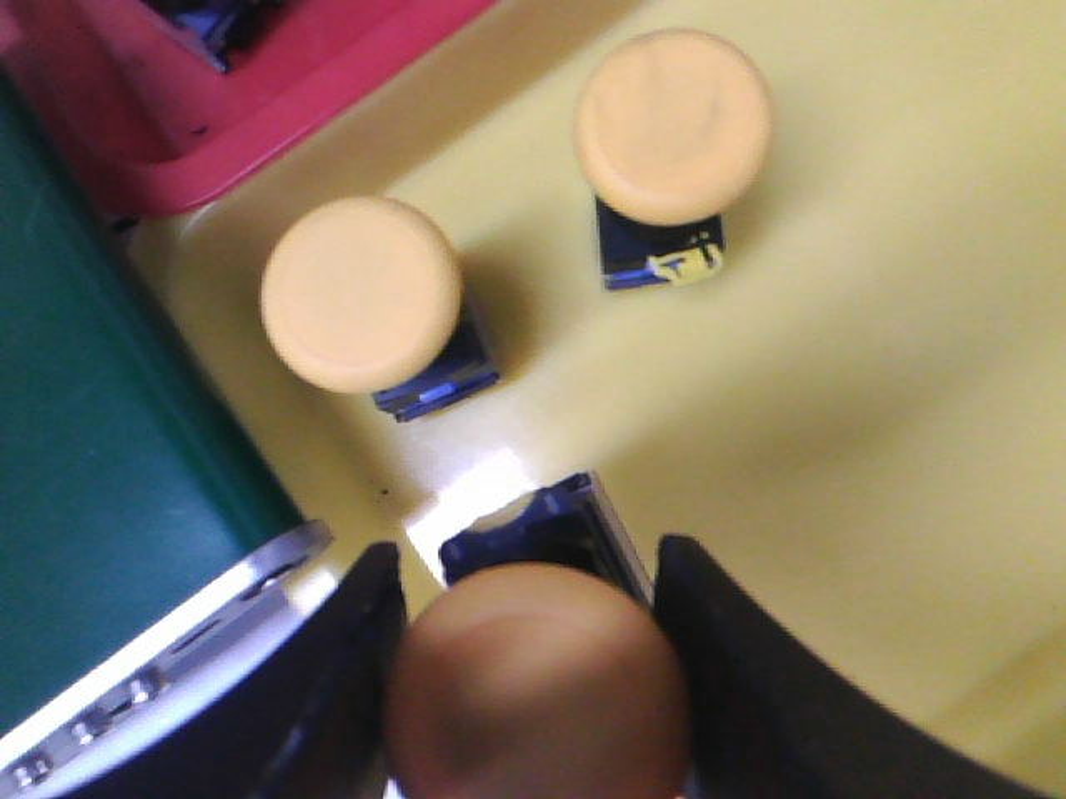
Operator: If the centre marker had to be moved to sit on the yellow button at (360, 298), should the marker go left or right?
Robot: left
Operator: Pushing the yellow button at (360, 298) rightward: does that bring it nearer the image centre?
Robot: yes
